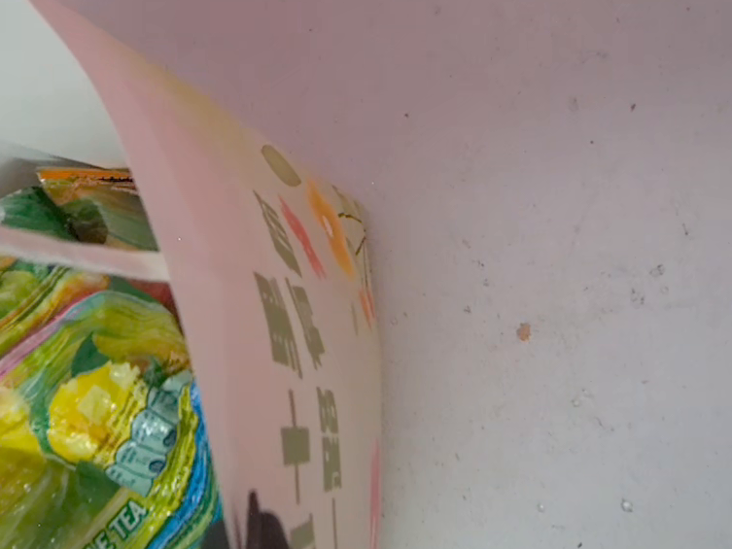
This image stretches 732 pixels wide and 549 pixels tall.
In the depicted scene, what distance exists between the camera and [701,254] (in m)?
0.332

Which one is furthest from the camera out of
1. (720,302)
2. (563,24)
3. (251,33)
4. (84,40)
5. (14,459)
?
(251,33)

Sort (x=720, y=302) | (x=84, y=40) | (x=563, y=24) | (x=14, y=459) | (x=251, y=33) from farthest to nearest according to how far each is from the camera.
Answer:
(x=251, y=33)
(x=563, y=24)
(x=720, y=302)
(x=14, y=459)
(x=84, y=40)

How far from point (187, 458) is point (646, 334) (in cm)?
23.7

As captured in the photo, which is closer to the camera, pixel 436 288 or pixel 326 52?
pixel 436 288

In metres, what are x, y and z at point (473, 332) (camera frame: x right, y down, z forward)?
(0.048, 0.024, 0.341)

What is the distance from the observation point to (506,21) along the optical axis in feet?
1.187

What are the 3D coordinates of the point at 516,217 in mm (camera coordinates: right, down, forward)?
(71, -29, 346)

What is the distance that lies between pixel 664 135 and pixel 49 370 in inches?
11.72

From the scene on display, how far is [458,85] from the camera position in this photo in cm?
36.1

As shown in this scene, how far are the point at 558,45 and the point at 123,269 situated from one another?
0.270 meters

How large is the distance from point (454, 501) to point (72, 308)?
0.720 feet

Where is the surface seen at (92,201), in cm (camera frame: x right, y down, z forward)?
(-8.9, -2.2, 19.8)

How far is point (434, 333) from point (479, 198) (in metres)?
0.069

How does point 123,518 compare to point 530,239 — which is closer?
point 123,518

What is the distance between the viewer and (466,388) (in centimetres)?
33.8

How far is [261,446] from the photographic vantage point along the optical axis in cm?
9.9

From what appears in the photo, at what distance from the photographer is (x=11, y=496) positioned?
159 millimetres

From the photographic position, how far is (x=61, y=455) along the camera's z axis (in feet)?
0.520

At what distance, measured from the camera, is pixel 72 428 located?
15.7 centimetres

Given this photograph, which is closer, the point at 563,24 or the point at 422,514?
the point at 422,514

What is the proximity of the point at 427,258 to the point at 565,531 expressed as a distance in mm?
125

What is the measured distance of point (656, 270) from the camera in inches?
13.11
